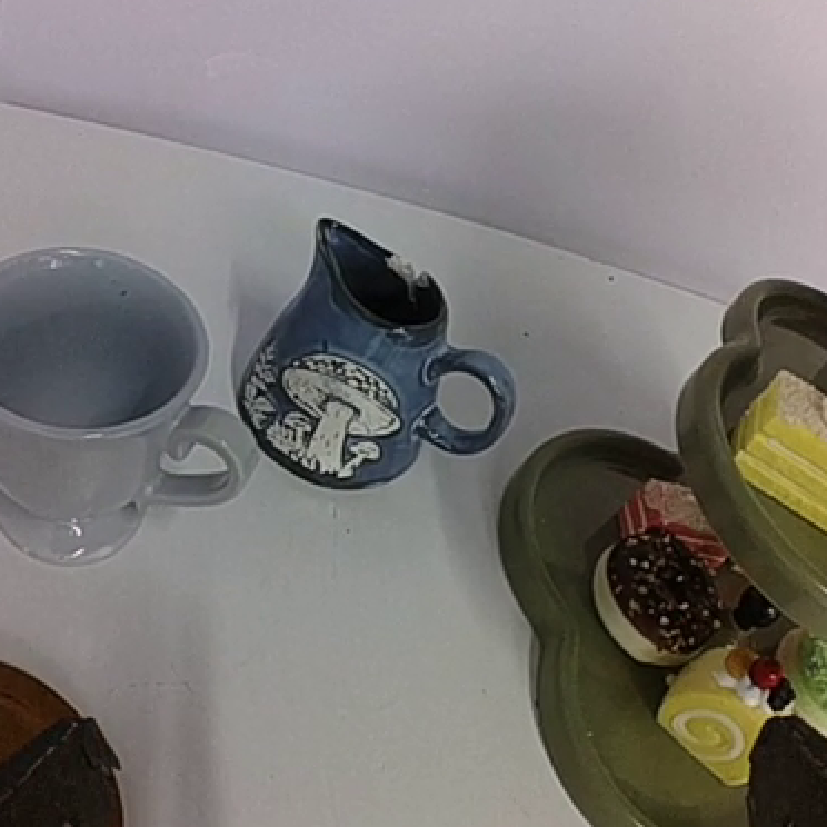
From the camera's view, to sweep the mug away from the gripper, do you sweep to the right?
=> no
After turning this image 90 degrees to the left, is the mug in the bottom or top half?
=> bottom
